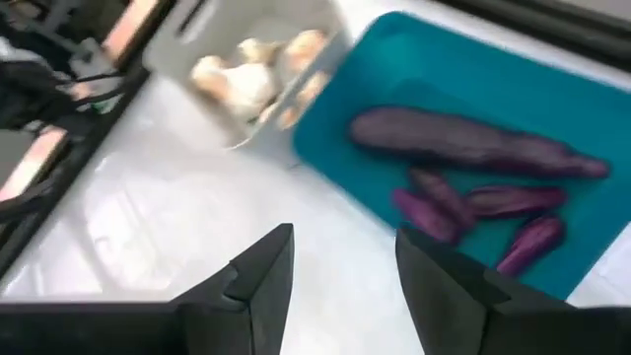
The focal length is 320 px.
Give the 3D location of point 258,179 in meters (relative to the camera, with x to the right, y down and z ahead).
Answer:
(-0.057, 0.000, 0.321)

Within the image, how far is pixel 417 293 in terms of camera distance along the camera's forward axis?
0.287 ft

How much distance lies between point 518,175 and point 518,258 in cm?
5.3

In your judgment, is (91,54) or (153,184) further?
(91,54)

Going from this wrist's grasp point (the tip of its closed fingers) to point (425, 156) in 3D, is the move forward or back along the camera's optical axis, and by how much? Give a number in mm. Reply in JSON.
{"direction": "forward", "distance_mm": 117}

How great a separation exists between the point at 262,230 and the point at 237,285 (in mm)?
245

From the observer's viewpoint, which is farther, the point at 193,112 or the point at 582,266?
the point at 193,112

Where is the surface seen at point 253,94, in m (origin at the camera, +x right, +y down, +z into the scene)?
(-0.061, -0.085, 0.316)

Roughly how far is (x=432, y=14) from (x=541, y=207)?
18.6 centimetres

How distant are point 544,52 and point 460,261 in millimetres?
233

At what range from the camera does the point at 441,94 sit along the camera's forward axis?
0.259 metres

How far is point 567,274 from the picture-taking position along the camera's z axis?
0.501ft

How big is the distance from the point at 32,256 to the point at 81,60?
0.318 meters

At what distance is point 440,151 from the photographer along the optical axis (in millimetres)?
219

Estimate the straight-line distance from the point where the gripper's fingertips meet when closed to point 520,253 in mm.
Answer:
144

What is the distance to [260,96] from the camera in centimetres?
31.8

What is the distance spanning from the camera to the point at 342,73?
0.233 meters

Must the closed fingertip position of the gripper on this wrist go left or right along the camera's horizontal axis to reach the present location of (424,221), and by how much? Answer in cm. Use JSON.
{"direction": "right", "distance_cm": 6.4}

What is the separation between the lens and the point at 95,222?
1.407 ft

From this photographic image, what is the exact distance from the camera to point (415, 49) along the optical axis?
0.251 meters

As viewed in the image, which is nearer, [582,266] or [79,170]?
[582,266]

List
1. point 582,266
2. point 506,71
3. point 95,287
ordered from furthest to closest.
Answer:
point 95,287, point 506,71, point 582,266

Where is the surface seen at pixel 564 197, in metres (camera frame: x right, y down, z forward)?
(0.155, 0.011, 0.197)

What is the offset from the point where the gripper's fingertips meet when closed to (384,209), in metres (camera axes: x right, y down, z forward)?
(0.043, 0.005, 0.142)

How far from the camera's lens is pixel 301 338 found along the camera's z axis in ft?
0.857

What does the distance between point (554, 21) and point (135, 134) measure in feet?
1.550

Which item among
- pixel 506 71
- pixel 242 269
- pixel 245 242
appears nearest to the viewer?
pixel 242 269
